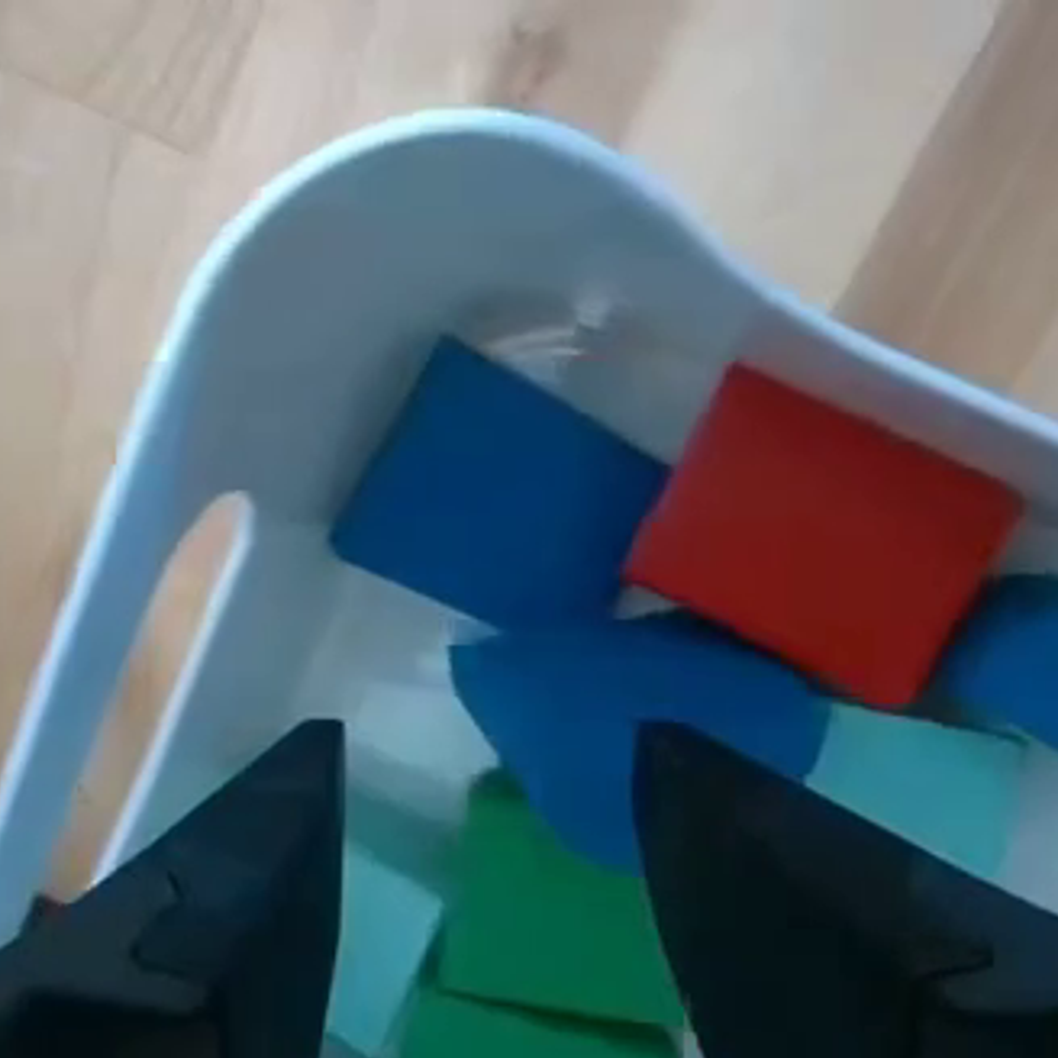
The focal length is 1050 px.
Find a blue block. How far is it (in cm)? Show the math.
Position in the image: (508, 495)
Opposite edges: (450, 605), (561, 405)
Apparent size = √((561 - 450)² + (605 - 405)²) = 229 px
True size ≈ 3.0 cm
Distance from the camera = focal length × true size / apparent size = 1050 × 3.0 / 229 = 13.8 cm
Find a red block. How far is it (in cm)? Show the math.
Position in the image: (820, 533)
Opposite edges: (681, 464), (965, 609)
Apparent size = √((965 - 681)² + (609 - 464)²) = 319 px
True size ≈ 3.7 cm
Distance from the camera = focal length × true size / apparent size = 1050 × 3.7 / 319 = 12.2 cm
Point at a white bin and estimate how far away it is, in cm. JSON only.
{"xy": [449, 214], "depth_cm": 9.4}
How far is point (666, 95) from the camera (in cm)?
14.5
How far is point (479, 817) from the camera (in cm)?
14.7
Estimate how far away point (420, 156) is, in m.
0.078
